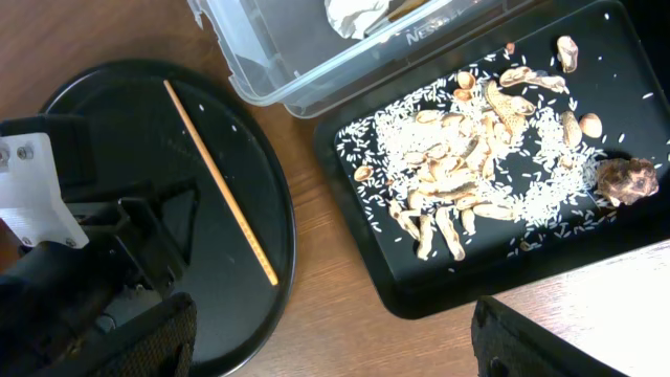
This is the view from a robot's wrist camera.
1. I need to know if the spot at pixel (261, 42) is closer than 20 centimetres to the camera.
No.
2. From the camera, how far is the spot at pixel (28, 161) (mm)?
182 millimetres.
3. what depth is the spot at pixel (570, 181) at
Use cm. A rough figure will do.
28 centimetres.
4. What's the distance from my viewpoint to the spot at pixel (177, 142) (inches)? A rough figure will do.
14 inches.
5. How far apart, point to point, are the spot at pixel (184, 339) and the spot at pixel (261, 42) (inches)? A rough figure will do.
12 inches.
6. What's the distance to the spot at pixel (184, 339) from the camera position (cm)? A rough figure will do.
9 centimetres.
